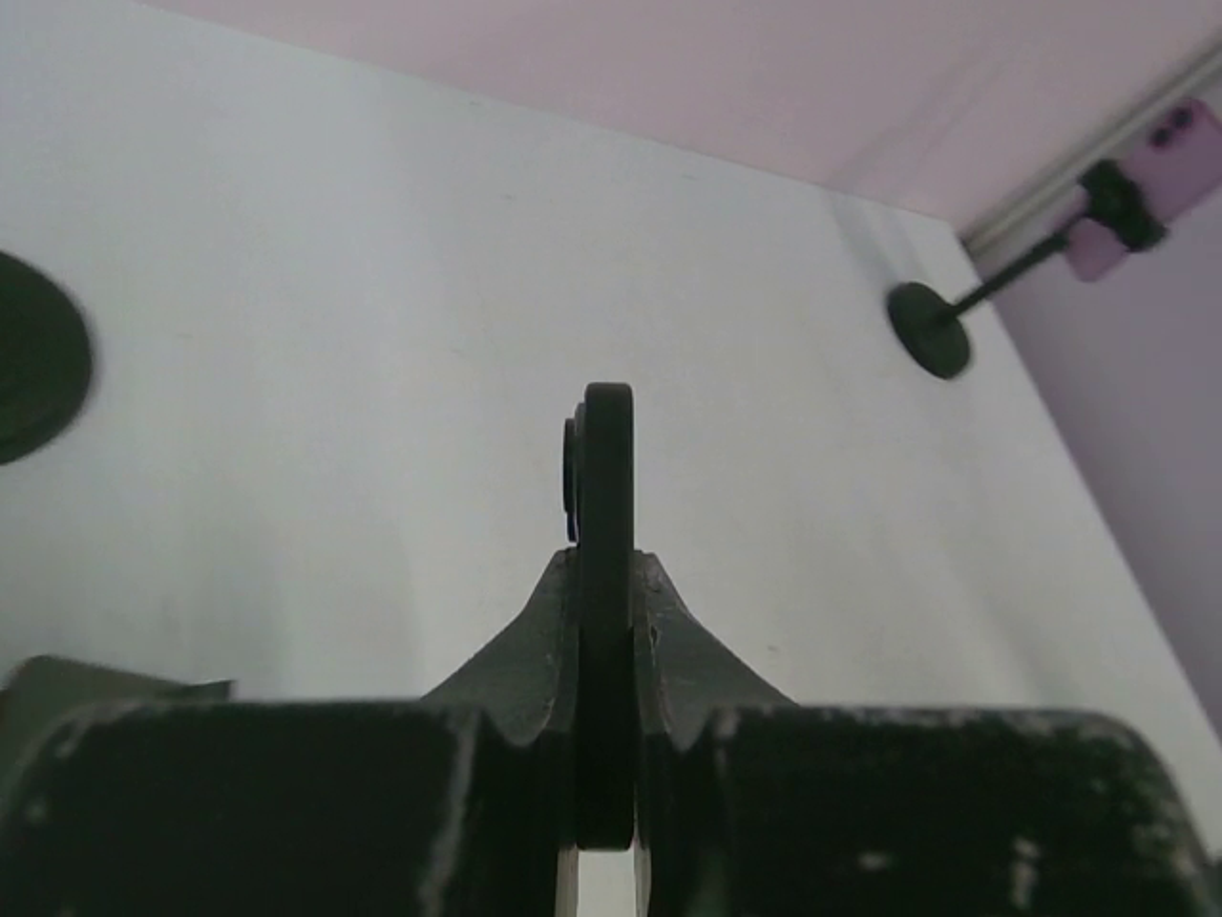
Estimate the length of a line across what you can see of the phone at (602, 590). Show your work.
Real size ≈ 6.9 cm
Endpoints: (598, 382), (607, 848)
Size in the image = sqrt((607 - 598)^2 + (848 - 382)^2) = 466 px
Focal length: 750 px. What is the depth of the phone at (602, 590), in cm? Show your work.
Distance = focal length * real size / size in the image = 750 * 6.9 / 466 = 11.1 cm
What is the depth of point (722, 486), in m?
0.523
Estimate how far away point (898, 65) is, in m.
0.663
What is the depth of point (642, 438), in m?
0.504
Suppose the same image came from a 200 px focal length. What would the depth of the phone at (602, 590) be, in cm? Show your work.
Distance = focal length * real size / size in the image = 200 * 6.9 / 466 = 3.0 cm
